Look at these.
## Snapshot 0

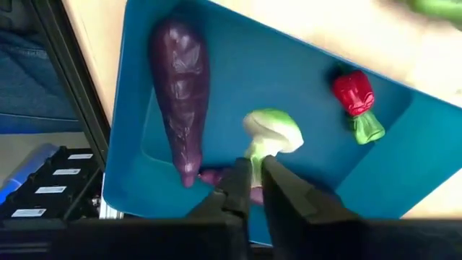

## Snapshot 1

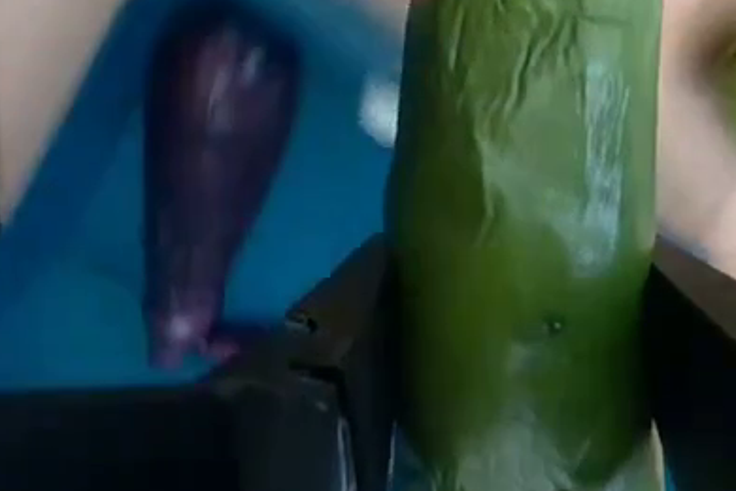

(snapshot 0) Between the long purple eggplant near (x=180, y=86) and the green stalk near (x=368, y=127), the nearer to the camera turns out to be the long purple eggplant.
